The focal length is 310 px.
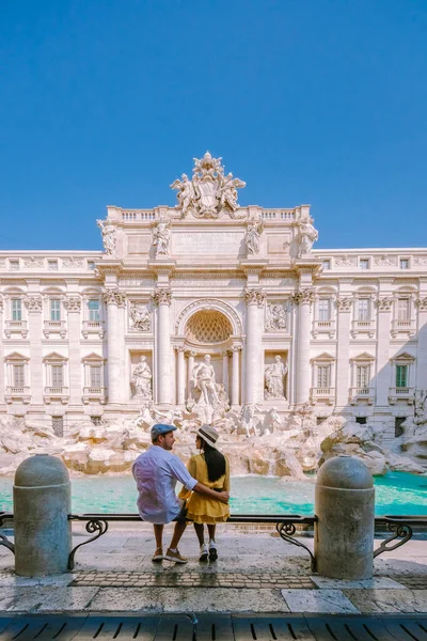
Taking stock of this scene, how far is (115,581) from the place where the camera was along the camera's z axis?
9.00ft

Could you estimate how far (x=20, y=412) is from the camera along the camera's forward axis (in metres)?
18.4

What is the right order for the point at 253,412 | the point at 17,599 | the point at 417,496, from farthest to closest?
the point at 253,412 > the point at 417,496 > the point at 17,599

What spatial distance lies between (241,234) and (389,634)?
17.9m

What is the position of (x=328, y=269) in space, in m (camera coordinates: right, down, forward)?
(7.02, -3.10, 18.83)

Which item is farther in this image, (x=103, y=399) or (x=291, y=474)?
(x=103, y=399)

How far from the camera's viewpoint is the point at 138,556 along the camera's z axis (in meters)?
3.38

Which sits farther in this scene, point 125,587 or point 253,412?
point 253,412

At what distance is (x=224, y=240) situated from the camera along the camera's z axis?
731 inches

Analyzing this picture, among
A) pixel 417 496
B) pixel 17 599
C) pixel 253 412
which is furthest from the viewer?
pixel 253 412

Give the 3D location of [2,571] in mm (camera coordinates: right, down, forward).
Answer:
(-2059, 2445, 3008)

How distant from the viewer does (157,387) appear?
59.0 feet

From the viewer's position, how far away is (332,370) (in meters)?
18.5

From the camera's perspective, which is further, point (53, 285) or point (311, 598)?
point (53, 285)

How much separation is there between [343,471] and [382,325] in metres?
18.0

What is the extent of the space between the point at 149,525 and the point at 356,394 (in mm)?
16213

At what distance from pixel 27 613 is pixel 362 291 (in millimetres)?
19680

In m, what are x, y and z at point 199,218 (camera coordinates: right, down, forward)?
(-0.87, -6.12, 18.48)

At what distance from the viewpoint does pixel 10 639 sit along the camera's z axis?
82.3 inches

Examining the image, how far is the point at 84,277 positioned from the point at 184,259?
240 inches

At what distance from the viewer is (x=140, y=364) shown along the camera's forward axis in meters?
18.3

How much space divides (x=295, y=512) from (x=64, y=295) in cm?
1671

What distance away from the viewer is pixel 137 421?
1552 cm
